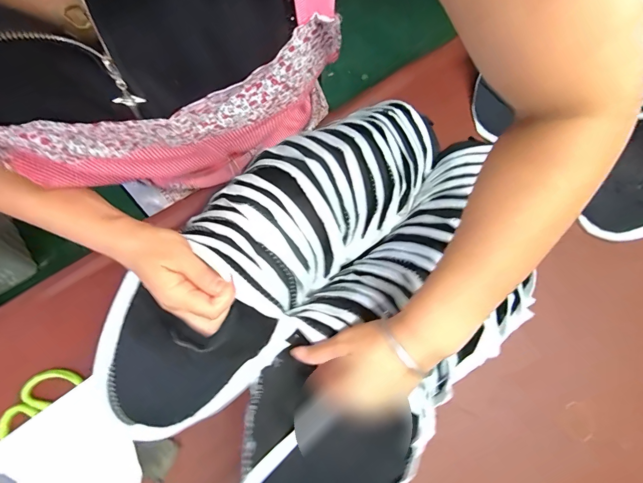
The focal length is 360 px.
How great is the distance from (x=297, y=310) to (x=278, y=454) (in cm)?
14.2

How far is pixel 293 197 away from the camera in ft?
1.38

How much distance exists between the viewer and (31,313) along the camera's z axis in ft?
1.77

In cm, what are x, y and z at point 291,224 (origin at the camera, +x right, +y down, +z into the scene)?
(-3.6, -2.0, 41.9)

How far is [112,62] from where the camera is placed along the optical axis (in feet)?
0.66

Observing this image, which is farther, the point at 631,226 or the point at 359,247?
the point at 631,226

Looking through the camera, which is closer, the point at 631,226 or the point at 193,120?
the point at 193,120

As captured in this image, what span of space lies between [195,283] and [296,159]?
7.65 inches

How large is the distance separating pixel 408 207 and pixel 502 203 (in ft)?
0.75

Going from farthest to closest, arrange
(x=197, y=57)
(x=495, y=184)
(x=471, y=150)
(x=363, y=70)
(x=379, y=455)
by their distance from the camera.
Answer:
(x=363, y=70) > (x=471, y=150) > (x=379, y=455) > (x=495, y=184) > (x=197, y=57)

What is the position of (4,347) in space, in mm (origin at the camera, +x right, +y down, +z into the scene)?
(-449, 150, 504)

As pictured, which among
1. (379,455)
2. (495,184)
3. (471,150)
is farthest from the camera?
(471,150)

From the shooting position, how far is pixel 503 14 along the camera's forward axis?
0.20 meters

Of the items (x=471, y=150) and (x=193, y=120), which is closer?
(x=193, y=120)

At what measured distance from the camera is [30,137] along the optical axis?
24.0 cm

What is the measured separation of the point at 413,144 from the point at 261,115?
0.988 feet

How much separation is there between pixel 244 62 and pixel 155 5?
0.06m

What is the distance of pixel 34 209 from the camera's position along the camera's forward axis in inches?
13.64

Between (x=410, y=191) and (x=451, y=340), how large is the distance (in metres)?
0.25

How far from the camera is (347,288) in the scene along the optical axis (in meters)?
0.41

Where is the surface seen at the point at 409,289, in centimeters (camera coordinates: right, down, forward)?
(10.0, 5.4, 40.1)

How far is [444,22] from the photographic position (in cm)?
138.1

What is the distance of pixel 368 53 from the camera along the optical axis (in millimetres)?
1556
